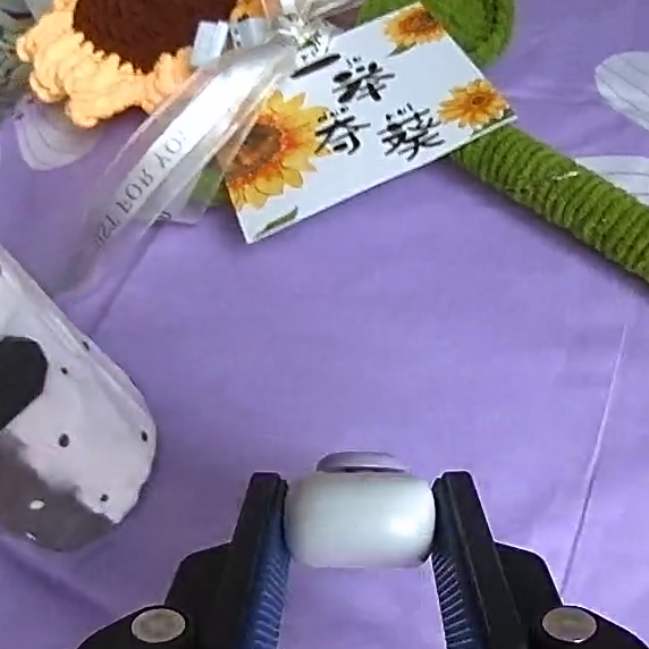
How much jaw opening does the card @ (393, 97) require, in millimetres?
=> approx. 105 millimetres
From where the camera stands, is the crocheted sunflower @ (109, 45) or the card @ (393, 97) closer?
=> the card
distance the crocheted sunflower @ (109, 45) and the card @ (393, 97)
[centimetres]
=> approx. 16.3 centimetres
